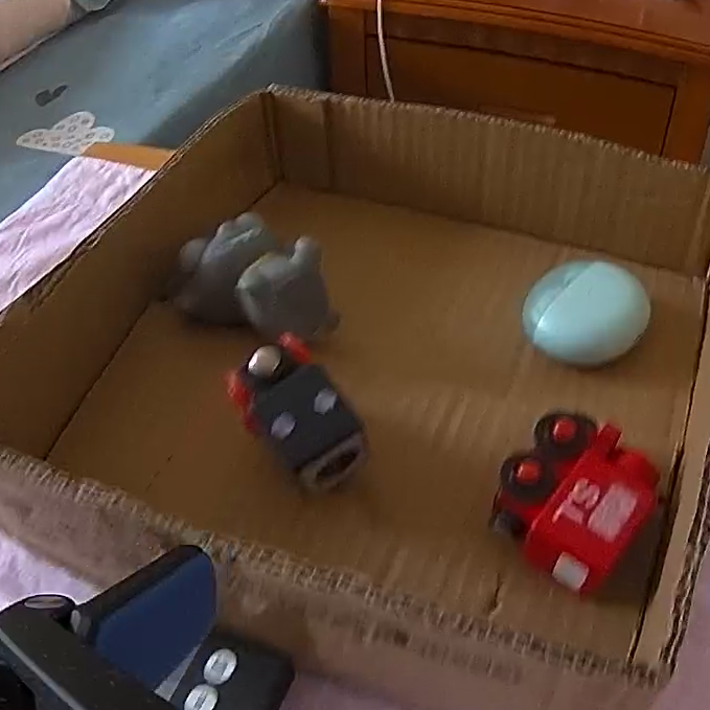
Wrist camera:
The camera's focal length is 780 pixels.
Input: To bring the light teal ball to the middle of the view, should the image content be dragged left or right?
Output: left
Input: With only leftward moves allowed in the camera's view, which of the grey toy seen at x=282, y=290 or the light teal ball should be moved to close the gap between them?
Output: the light teal ball
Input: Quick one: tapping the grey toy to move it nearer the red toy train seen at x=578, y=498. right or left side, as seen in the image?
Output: left
